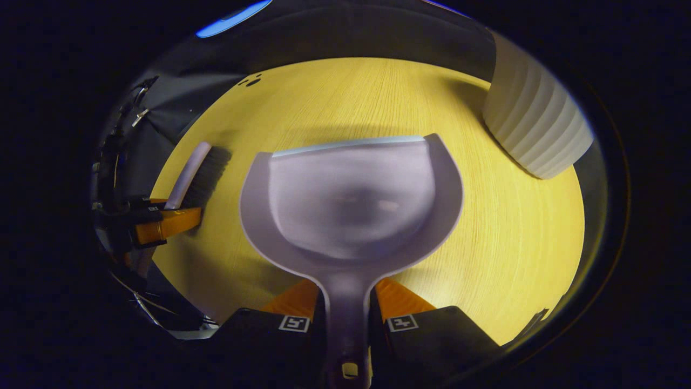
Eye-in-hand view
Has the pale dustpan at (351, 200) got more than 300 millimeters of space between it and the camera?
nope
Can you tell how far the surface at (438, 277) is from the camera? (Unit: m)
Roughly 0.130 meters from the viewpoint.
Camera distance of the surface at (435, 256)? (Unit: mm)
Depth: 137 millimeters.
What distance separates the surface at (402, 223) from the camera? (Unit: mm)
143 millimeters from the camera.
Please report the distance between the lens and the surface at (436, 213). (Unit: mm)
Maybe 129 millimeters.
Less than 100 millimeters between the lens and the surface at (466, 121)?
nope
